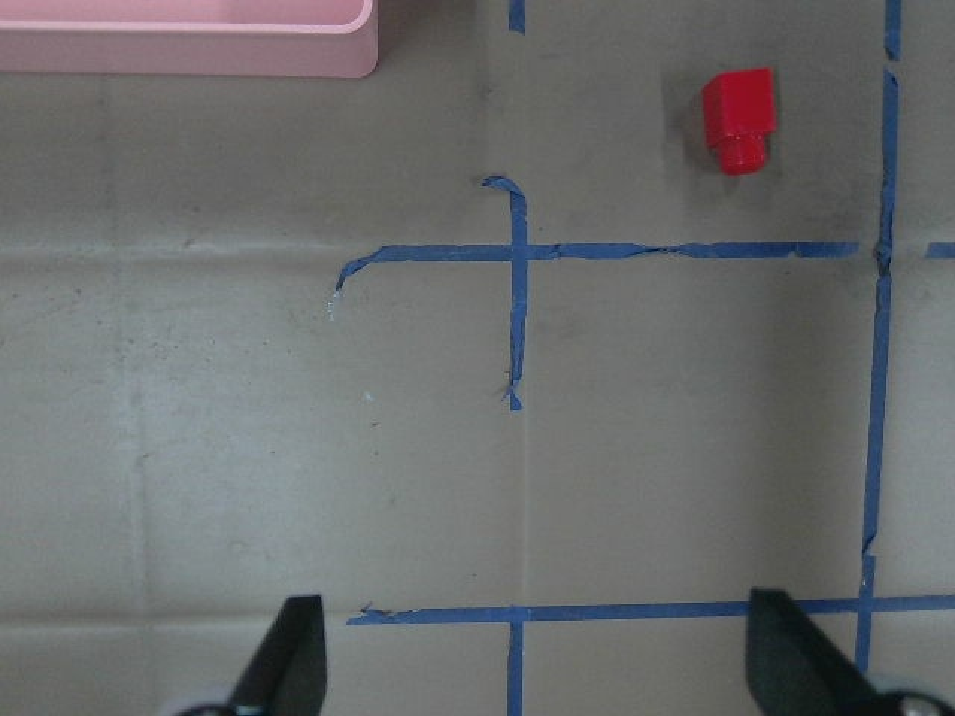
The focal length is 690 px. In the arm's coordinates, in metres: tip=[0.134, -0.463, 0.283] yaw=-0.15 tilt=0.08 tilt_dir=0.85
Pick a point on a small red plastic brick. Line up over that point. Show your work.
Small red plastic brick: at (737, 97)
Spot straight below the gripper: (481, 427)
Error right in the picture ≈ 0.152 m
Error up in the picture ≈ 0.196 m
Picture right, in the arm's axes = (cos(yaw), sin(yaw)) = (cos(-0.15), sin(-0.15)) = (0.989, -0.149)
Picture up, in the arm's axes = (-sin(yaw), cos(yaw)) = (0.149, 0.989)
Move = error right × picture right + error up × picture up = 0.152 × (0.989, -0.149) + 0.196 × (0.149, 0.989) = (0.180, 0.171) m
Goal = tip + move = (0.134, -0.463) + (0.180, 0.171) = (0.314, -0.292) m
Length of the move = √(0.180² + 0.171²) = 0.248 m
Already lined up (within 0.02 m)? 0.248 ≥ 0.02, so no
